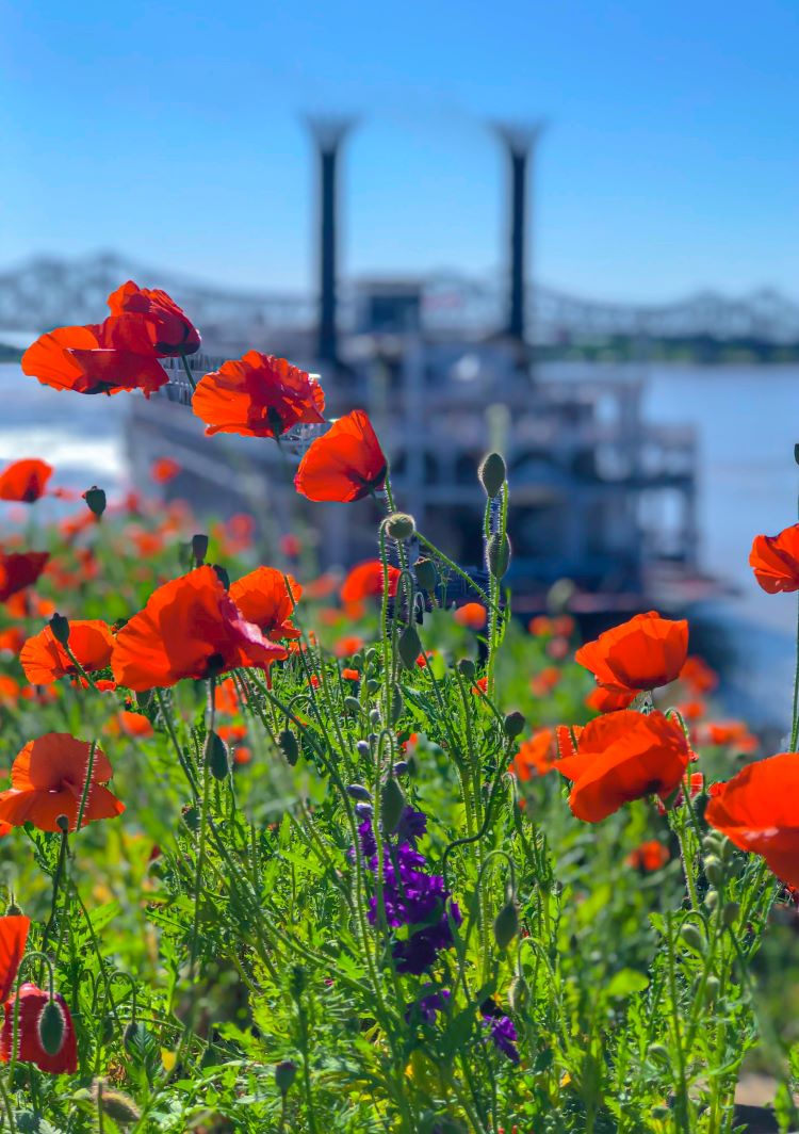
* **the orange poppy flower seen at 189,635 depth estimate:** 0.975 metres
* **the spot at pixel 263,378 depth from viewpoint:** 0.999 metres
* **the spot at pixel 788,579 distance from viewpoint:** 0.996 metres
